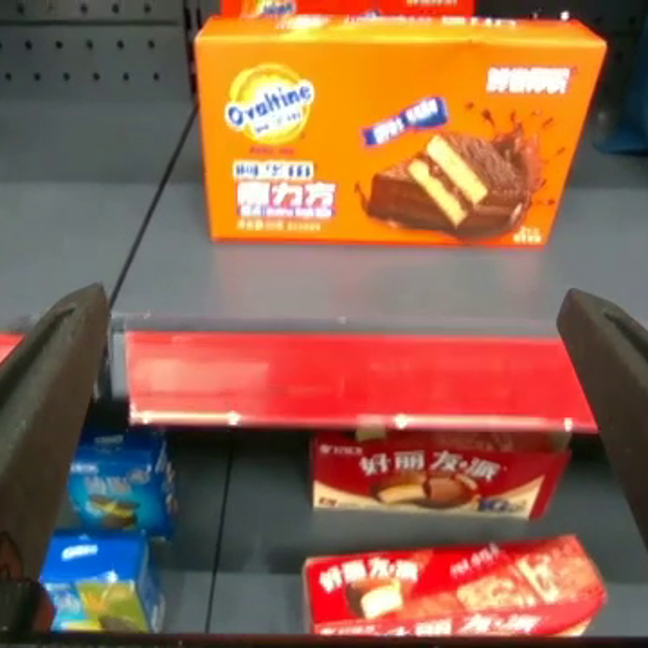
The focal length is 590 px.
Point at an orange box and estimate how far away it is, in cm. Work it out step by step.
Position in the image: (393, 125)
Edges: (202, 126), (578, 133)
Size in pixels = √((578 - 202)² + (133 - 126)²) = 376 px
Real size ≈ 18.0 cm
Distance = focal length × real size / size in pixels = 590 × 18.0 / 376 = 28.2 cm
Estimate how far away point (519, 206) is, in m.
0.301
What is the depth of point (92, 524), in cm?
62.8
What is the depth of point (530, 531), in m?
0.648
